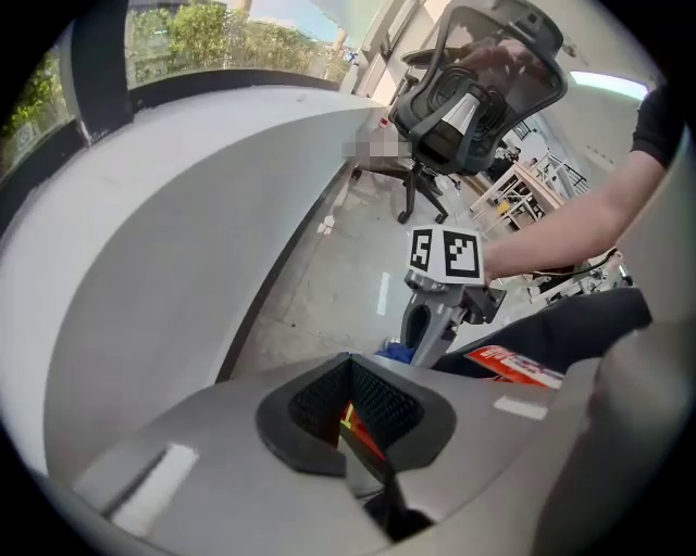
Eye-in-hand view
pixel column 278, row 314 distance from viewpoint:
41.6 centimeters
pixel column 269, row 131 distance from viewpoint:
14.0 centimeters
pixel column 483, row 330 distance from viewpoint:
71.7 centimeters
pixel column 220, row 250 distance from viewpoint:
16.4 centimeters
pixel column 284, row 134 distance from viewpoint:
16.9 centimeters
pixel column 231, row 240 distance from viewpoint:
17.9 centimeters
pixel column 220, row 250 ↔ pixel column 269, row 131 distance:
14.9 centimeters
